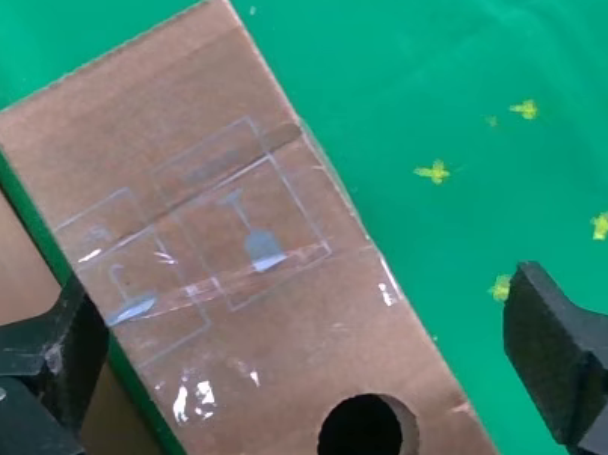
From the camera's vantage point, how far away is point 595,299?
1.093 feet

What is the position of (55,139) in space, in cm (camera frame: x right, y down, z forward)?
(-5.1, -1.8, 13.1)

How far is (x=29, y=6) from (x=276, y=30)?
110 millimetres

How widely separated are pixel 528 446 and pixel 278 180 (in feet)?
0.839

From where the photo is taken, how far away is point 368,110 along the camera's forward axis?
0.311m

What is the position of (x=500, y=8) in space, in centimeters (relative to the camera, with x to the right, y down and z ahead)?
(9.2, -10.4, 32.1)

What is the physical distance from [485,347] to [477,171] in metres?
0.086

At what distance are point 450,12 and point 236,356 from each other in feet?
0.786

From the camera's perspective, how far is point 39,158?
13.0cm

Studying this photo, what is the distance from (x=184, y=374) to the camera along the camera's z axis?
13.0cm

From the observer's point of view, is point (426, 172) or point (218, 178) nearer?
point (218, 178)

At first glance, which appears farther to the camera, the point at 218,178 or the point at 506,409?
the point at 506,409

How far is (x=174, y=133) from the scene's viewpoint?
13.3cm

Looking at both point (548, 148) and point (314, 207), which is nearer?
point (314, 207)

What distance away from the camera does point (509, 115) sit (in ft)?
1.060

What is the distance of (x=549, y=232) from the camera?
0.328 metres

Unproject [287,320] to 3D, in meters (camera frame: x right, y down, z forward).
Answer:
(-0.004, 0.019, 0.132)

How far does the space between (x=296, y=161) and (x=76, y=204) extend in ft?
0.149

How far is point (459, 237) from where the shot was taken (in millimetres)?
320

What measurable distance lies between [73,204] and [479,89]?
237mm

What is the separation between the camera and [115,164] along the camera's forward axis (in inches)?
5.18
